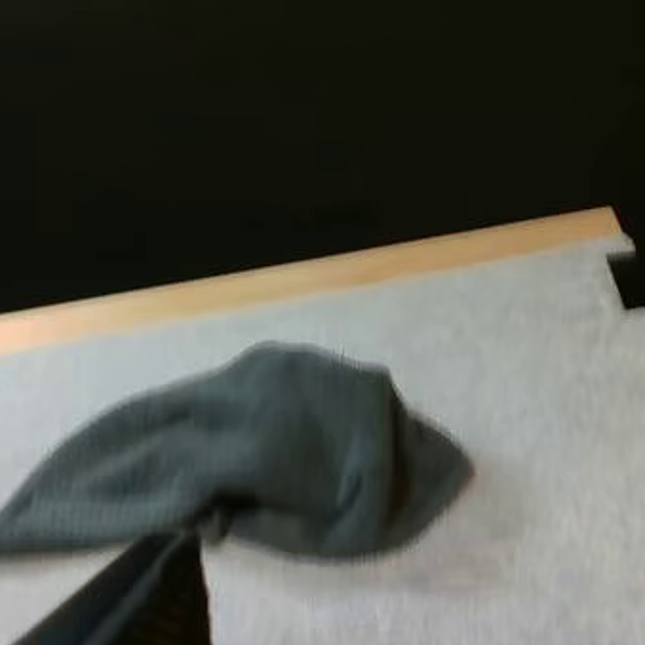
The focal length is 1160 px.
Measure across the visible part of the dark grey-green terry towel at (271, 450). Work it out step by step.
True size ~ 22.2 cm
Edges: (56, 450), (459, 450)
Size in the image = 459 - 56 = 403 px
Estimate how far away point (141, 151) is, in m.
0.983
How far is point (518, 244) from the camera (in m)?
0.754
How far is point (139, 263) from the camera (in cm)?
103.5
